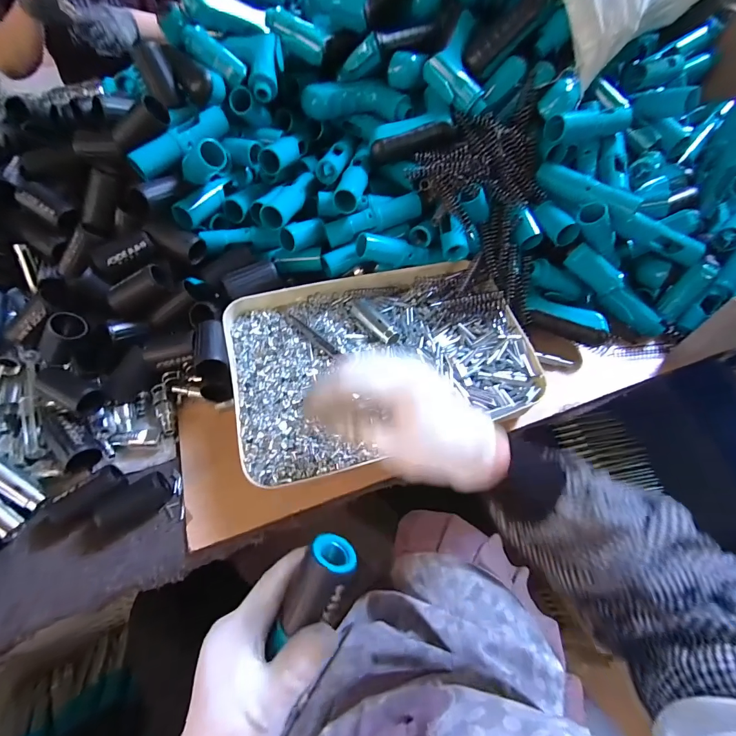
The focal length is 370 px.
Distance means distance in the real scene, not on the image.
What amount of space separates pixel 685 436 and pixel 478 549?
1.576ft

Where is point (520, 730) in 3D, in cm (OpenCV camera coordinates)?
(9.2, 22.0, 22.6)

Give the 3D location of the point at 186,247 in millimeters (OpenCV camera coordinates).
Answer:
(-208, -138, 426)

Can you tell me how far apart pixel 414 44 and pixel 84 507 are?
2.134 ft

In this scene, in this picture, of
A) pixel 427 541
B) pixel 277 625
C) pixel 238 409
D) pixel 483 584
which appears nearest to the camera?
pixel 277 625

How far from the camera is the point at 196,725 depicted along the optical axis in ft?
0.744

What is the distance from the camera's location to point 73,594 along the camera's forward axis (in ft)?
1.145

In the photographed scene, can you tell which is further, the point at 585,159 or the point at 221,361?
the point at 585,159

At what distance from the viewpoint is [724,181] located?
0.509 metres

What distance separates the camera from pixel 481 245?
46.6 cm

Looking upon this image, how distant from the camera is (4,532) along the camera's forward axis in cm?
35.9

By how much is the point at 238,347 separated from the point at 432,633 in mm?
409

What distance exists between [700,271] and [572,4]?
0.345m

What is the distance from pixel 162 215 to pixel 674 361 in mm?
642

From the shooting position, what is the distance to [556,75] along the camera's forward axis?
1.493 ft

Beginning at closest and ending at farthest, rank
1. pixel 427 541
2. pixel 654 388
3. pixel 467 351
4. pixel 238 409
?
1. pixel 238 409
2. pixel 467 351
3. pixel 427 541
4. pixel 654 388

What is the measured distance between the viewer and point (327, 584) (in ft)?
0.760

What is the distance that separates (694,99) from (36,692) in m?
1.473

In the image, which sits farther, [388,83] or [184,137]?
[388,83]

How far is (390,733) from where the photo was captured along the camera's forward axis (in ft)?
0.861

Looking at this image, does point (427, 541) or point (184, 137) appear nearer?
point (184, 137)

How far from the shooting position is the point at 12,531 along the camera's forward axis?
0.367 metres

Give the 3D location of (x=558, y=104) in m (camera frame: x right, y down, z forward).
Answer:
(0.229, -0.316, 0.447)
